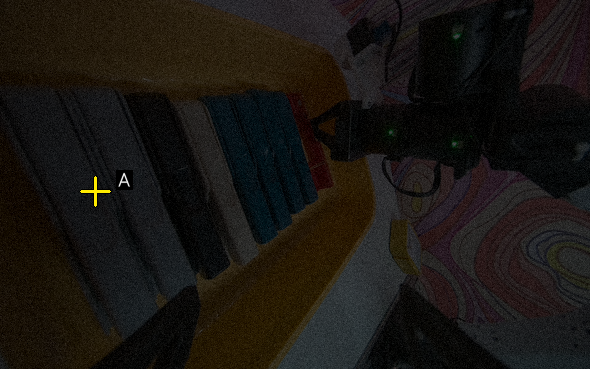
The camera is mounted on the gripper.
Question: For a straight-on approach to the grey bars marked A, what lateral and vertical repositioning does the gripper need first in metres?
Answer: Left: 0.116m, up: 0.029m

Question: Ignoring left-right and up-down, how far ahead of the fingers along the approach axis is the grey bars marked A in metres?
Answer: 0.042m

